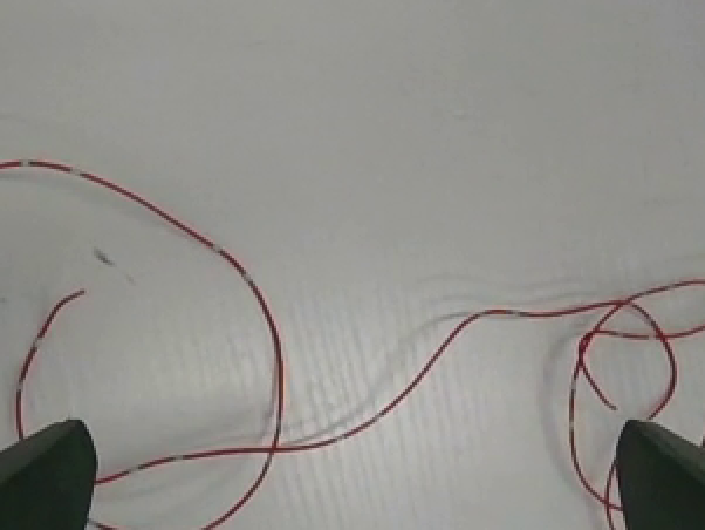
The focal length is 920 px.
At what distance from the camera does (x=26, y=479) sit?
0.120m

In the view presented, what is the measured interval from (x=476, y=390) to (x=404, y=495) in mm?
45

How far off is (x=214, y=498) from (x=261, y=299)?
66 millimetres

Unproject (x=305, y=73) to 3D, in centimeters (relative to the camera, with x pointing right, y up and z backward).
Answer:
(-1.6, 6.4, -31.9)

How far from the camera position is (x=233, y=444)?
0.294 metres

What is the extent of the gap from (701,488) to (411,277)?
0.684 ft

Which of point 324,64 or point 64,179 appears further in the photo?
point 324,64

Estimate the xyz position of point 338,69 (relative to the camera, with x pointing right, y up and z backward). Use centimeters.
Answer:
(-0.5, 6.7, -32.3)

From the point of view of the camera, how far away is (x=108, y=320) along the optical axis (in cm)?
28.9

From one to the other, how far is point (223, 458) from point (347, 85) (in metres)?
0.133

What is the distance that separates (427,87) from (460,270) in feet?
0.216

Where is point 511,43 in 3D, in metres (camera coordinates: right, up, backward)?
(0.058, 0.081, -0.343)

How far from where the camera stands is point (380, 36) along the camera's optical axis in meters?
0.329

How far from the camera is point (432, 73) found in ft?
1.090

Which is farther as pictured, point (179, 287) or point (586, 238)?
point (586, 238)

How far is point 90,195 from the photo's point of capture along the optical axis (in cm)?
29.3

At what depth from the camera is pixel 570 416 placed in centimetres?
32.8

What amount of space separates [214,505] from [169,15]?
0.525 feet

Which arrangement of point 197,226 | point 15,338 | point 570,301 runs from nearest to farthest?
point 15,338 < point 197,226 < point 570,301

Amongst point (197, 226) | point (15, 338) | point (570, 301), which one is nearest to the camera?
point (15, 338)

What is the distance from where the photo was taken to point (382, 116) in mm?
325

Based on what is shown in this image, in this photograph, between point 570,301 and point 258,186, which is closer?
point 258,186

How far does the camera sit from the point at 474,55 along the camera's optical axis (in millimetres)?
338
